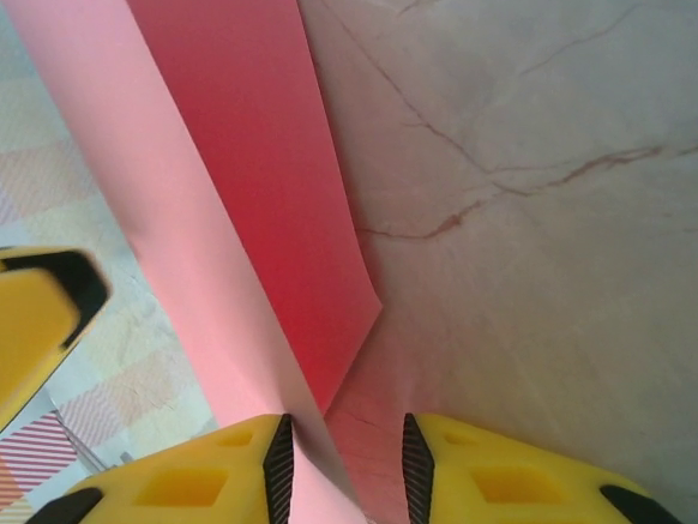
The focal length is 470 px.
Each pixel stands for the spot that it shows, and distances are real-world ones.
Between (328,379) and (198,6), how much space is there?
2.52 inches

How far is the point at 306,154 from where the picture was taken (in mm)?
79

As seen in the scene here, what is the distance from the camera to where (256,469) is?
67mm

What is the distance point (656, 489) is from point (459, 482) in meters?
0.030

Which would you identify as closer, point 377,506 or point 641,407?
point 641,407

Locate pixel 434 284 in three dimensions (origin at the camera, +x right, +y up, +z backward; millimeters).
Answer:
(15, -4, -81)

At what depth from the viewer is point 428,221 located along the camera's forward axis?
0.076m

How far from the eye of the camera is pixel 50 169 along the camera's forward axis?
0.201 m

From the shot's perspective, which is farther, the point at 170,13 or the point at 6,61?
the point at 6,61

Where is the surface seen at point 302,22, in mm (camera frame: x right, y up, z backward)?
(-8, 39, -76)

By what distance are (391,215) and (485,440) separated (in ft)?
0.131

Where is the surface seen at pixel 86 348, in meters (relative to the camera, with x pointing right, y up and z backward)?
(-0.173, -0.057, -0.306)

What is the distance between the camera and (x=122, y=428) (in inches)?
13.27

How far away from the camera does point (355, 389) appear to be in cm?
11.0

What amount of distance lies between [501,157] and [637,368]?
33 mm

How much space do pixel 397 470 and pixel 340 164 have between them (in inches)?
2.93

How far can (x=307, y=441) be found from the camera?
0.098m

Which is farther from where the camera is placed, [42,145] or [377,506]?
[42,145]

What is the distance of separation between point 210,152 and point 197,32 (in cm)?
1.7

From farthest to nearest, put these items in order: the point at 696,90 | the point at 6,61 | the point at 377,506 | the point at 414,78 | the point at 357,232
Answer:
1. the point at 6,61
2. the point at 377,506
3. the point at 357,232
4. the point at 414,78
5. the point at 696,90

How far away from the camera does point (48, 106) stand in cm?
17.1

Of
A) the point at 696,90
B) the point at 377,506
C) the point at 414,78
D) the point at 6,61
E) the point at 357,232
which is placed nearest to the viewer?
the point at 696,90

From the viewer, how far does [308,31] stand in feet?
0.250
